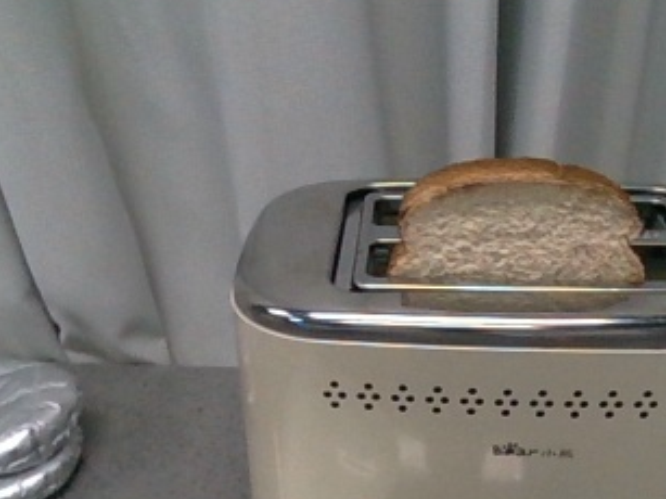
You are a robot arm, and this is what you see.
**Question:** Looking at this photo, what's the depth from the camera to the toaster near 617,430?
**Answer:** I'd say 0.341 m.

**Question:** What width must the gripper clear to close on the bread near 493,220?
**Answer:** Somewhere near 0.049 m.

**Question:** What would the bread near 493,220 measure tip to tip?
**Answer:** My estimate is 0.094 m.

